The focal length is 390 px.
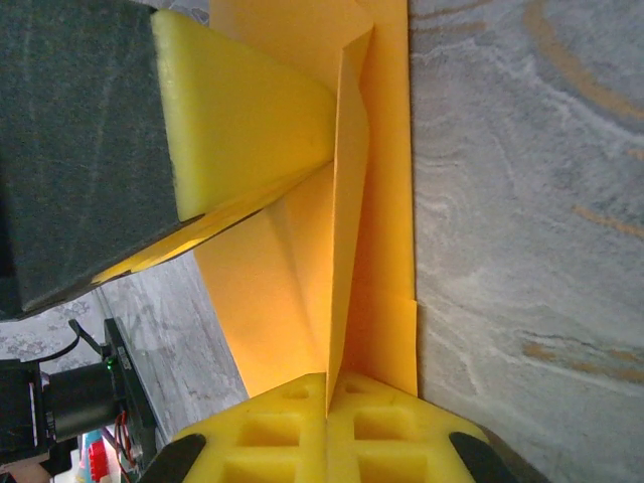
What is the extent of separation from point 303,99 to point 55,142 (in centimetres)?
4.5

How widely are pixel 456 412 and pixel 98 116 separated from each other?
8.3cm

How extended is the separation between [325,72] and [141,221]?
51 mm

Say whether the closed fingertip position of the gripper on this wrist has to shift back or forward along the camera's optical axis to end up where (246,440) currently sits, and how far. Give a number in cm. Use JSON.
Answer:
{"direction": "back", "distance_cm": 2.4}

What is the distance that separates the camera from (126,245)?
68 mm

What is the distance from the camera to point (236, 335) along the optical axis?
147 mm

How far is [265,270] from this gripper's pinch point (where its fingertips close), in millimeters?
45

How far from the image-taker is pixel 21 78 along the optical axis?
0.214 ft

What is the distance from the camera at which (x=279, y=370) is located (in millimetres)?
125

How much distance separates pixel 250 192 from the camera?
72mm

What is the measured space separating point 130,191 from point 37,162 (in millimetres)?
17

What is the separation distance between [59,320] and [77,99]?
702 mm

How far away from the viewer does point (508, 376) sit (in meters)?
0.064

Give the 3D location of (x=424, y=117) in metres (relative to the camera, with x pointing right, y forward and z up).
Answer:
(0.019, 0.072, 0.023)

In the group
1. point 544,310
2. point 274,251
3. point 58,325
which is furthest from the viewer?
point 58,325

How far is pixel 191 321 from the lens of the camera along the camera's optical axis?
0.672 ft

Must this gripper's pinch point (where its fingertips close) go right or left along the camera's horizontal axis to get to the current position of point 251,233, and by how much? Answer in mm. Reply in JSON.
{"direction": "left", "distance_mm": 24}

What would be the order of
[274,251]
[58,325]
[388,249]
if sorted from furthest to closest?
[58,325], [274,251], [388,249]

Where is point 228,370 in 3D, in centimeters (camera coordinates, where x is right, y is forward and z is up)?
(-4.0, 16.8, -5.5)

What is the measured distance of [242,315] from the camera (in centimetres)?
14.1

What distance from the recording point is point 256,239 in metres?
0.126

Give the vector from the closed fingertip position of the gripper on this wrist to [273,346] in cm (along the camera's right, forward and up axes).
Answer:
(-1.7, 3.4, 0.2)

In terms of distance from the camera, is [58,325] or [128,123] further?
[58,325]

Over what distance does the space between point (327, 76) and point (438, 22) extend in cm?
2.8

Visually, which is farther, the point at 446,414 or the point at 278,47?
the point at 278,47

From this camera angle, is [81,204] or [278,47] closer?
[81,204]

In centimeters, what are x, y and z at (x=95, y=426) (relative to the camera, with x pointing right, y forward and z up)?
(-21.6, 36.8, -17.4)
